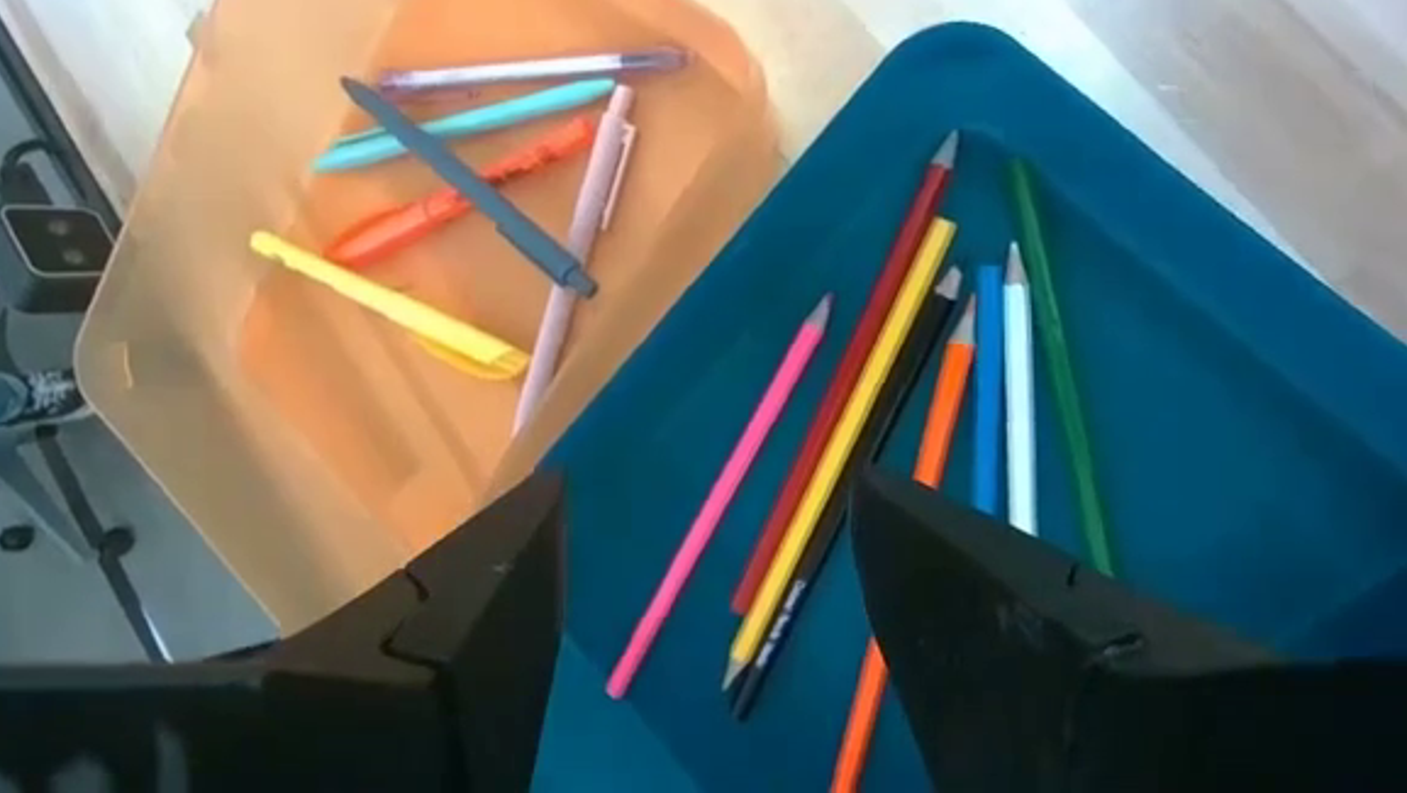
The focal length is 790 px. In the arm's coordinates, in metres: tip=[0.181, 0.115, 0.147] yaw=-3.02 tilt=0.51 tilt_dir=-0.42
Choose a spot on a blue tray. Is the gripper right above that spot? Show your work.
Blue tray: pixel (1247, 379)
Going straight down, the gripper lands at: (875, 372)
Offset right in the picture: about 0.098 m
Offset up in the picture: about 0.002 m
Picture right, in the arm's axes = (cos(yaw), sin(yaw)) = (cos(-3.02), sin(-3.02)) = (-0.993, -0.121)
Picture up, in the arm's axes = (-sin(yaw), cos(yaw)) = (0.121, -0.993)
Move = offset right * picture right + offset up * picture up = 0.098 * (-0.993, -0.121) + 0.002 * (0.121, -0.993) = (-0.097, -0.014) m
Target = tip + move = (0.181, 0.115) + (-0.097, -0.014) = (0.084, 0.101) m
Distance to move = sqrt((-0.097)^2 + (-0.014)^2) = 0.098 m
Lined up (within 0.02 m)? 0.098 >= 0.02, so no
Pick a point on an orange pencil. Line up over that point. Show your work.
Orange pencil: pixel (959, 345)
Going straight down, the gripper lands at: (875, 372)
Offset right in the picture: about 0.024 m
Offset up in the picture: about 0.009 m
Picture right, in the arm's axes = (cos(yaw), sin(yaw)) = (cos(-3.02), sin(-3.02)) = (-0.993, -0.121)
Picture up, in the arm's axes = (-sin(yaw), cos(yaw)) = (0.121, -0.993)
Move = offset right * picture right + offset up * picture up = 0.024 * (-0.993, -0.121) + 0.009 * (0.121, -0.993) = (-0.023, -0.012) m
Target = tip + move = (0.181, 0.115) + (-0.023, -0.012) = (0.158, 0.103) m
Distance to move = sqrt((-0.023)^2 + (-0.012)^2) = 0.026 m
Lined up before moving (within 0.02 m)? 0.026 >= 0.02, so no
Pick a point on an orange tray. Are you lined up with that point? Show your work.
Orange tray: pixel (320, 440)
Going straight down, the gripper lands at: (875, 372)
Offset right in the picture: about -0.243 m
Offset up in the picture: about -0.047 m
Picture right, in the arm's axes = (cos(yaw), sin(yaw)) = (cos(-3.02), sin(-3.02)) = (-0.993, -0.121)
Picture up, in the arm's axes = (-sin(yaw), cos(yaw)) = (0.121, -0.993)
Move = offset right * picture right + offset up * picture up = -0.243 * (-0.993, -0.121) + (-0.047) * (0.121, -0.993) = (0.236, 0.076) m
Target = tip + move = (0.181, 0.115) + (0.236, 0.076) = (0.417, 0.191) m
Distance to move = sqrt(0.236^2 + 0.076^2) = 0.248 m
Lined up (within 0.02 m)? 0.248 >= 0.02, so no
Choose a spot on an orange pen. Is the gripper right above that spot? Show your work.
Orange pen: pixel (396, 228)
Going straight down, the gripper lands at: (875, 372)
Offset right in the picture: about -0.191 m
Offset up in the picture: about 0.047 m
Picture right, in the arm's axes = (cos(yaw), sin(yaw)) = (cos(-3.02), sin(-3.02)) = (-0.993, -0.121)
Picture up, in the arm's axes = (-sin(yaw), cos(yaw)) = (0.121, -0.993)
Move = offset right * picture right + offset up * picture up = -0.191 * (-0.993, -0.121) + 0.047 * (0.121, -0.993) = (0.195, -0.024) m
Target = tip + move = (0.181, 0.115) + (0.195, -0.024) = (0.376, 0.091) m
Distance to move = sqrt(0.195^2 + (-0.024)^2) = 0.196 m
Lined up (within 0.02 m)? 0.196 >= 0.02, so no
